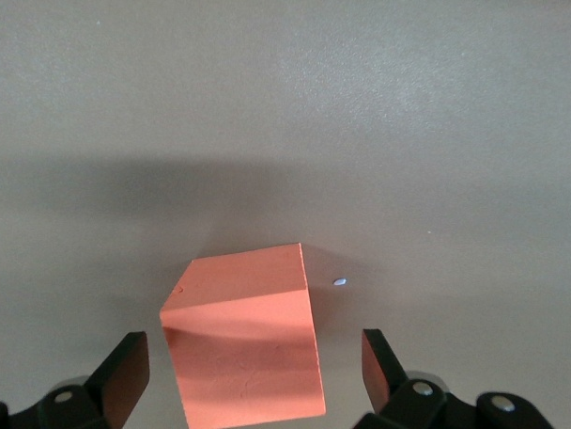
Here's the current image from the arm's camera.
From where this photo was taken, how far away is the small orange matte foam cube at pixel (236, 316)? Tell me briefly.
Around 6 inches.
